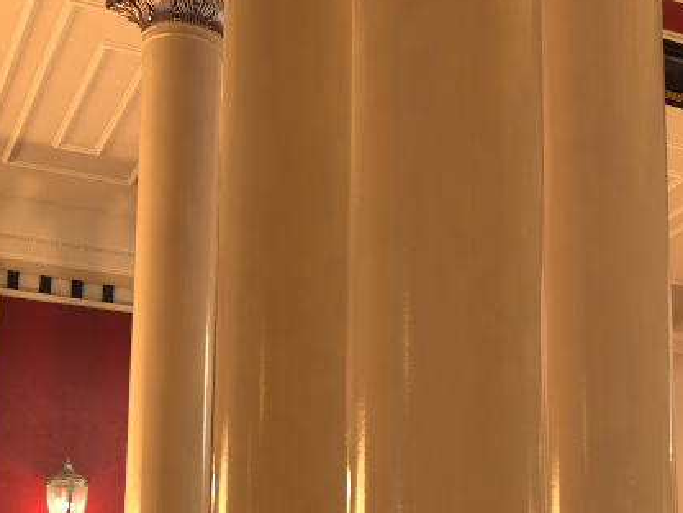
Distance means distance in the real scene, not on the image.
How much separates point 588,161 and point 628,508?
904 millimetres

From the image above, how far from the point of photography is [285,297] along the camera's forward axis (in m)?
3.22

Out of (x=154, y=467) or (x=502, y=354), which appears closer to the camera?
(x=502, y=354)

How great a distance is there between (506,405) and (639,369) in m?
1.21

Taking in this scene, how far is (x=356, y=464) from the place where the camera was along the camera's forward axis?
2398 mm

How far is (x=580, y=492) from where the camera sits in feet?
11.1

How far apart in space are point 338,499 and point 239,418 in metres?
0.27

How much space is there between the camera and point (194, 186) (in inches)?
267

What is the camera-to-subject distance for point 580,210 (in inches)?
143

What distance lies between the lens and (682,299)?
42.5 ft

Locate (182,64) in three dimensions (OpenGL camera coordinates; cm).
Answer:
(-70, 83, -697)

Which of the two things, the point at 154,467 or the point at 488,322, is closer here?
the point at 488,322

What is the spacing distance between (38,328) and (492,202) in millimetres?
9334

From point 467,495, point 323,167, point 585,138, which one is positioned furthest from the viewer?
point 585,138

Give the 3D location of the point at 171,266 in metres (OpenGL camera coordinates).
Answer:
(-0.73, -0.06, -6.62)

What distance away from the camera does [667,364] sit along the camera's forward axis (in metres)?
3.54

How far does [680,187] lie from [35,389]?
16.5 feet

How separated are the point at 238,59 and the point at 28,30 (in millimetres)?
5844

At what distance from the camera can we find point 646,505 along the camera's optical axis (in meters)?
3.35

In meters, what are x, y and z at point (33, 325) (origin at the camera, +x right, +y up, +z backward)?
(-2.27, -0.56, -11.44)

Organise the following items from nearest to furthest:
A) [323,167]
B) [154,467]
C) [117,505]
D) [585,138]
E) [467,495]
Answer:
[467,495]
[323,167]
[585,138]
[154,467]
[117,505]

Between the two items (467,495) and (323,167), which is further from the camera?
(323,167)

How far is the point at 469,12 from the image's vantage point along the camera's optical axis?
259 cm
